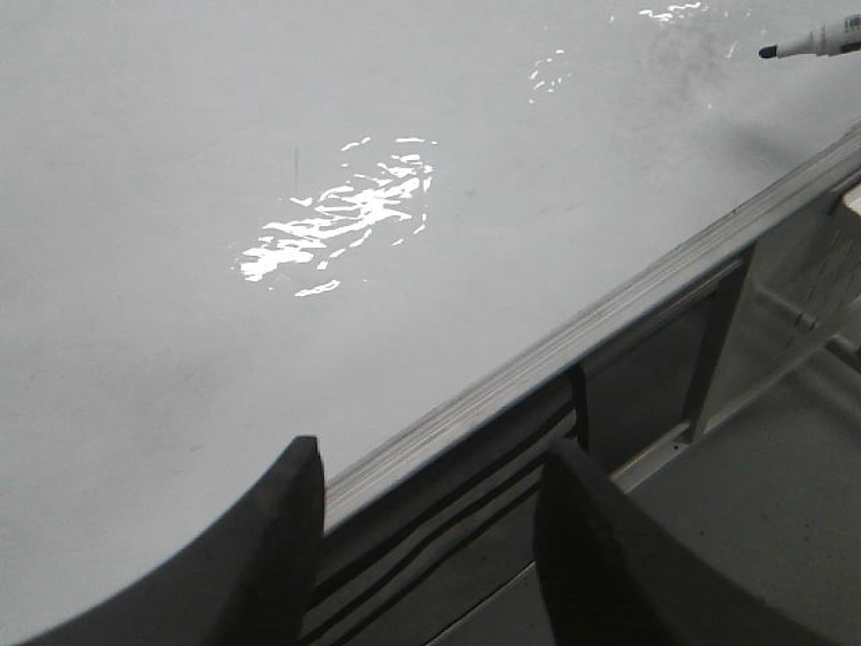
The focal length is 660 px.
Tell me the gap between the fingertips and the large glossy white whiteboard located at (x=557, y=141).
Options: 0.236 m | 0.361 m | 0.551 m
0.236 m
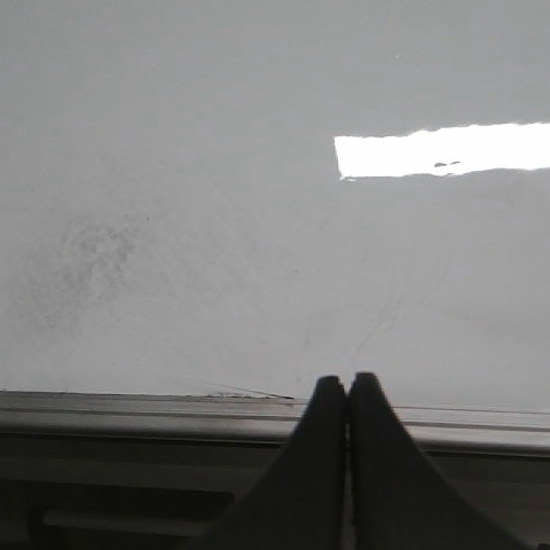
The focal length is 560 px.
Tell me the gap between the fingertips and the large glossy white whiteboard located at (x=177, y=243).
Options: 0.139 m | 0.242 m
0.242 m
